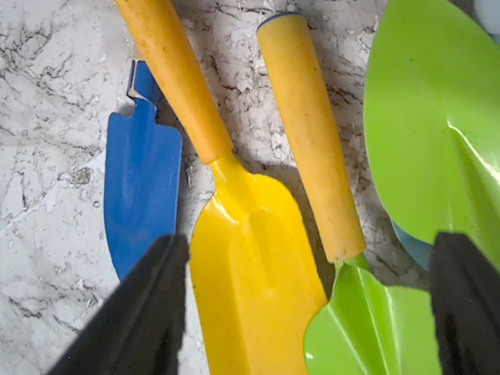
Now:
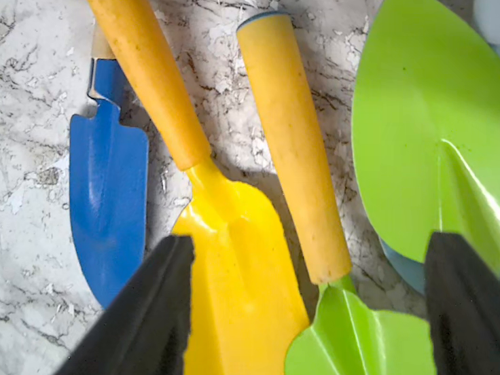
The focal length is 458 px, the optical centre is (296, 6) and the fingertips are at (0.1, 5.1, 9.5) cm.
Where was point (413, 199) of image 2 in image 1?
[423, 184]
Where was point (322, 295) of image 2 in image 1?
[338, 274]
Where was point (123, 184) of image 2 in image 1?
[157, 179]
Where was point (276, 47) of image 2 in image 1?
[293, 45]
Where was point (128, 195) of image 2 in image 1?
[160, 190]
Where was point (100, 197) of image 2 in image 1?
[133, 192]
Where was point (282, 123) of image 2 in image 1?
[299, 113]
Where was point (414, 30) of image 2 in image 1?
[419, 23]
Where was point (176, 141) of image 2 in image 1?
[200, 137]
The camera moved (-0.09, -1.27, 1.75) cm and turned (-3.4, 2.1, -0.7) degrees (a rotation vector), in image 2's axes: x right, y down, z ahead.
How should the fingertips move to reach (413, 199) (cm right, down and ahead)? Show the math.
In image 1: (423, 184)
Lens distortion: small
With the camera's turn undone = (423, 184) rotated by (3.4, -2.1, 0.7) degrees = (401, 153)
Disparity in y = 153 - 199 = -46 px
Pixels from centre = 153 - 6 = 147 px
Depth = (focal length * move down - pixels from centre * move ahead) / disparity = (458 * (-1.27) - 147 * 1.75) / (-46) = (-581.66 - 257.25) / (-46) = -838.91 / (-46) = 18.2 cm
Right of the camera ~ 4.6 cm
Down from the camera ~ 7.2 cm
Offset = (right, down, depth) - fingertips = (4.6, 7.2, 18.2) - (0.1, 5.1, 9.5) = (4.5, 2.1, 8.7) cm
If I closed now, would that point be between the fingertips? no
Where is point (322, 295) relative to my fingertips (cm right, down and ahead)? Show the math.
In image 1: (338, 274)
Lens distortion: small
With the camera's turn undone = (338, 274) rotated by (3.4, -2.1, 0.7) degrees = (317, 238)
Disparity in y = 238 - 295 = -57 px
Pixels from centre = 238 - 6 = 232 px
Depth = (focal length * move down - pixels from centre * move ahead) / disparity = (458 * (-1.27) - 232 * 1.75) / (-57) = (-581.66 - 406) / (-57) = -987.66 / (-57) = 17.3 cm
Right of the camera ~ 1.0 cm
Down from the camera ~ 10.2 cm
Offset = (right, down, depth) - fingertips = (1.0, 10.2, 17.3) - (0.1, 5.1, 9.5) = (0.9, 5.1, 7.8) cm
If I closed now, would that point be between the fingertips? no
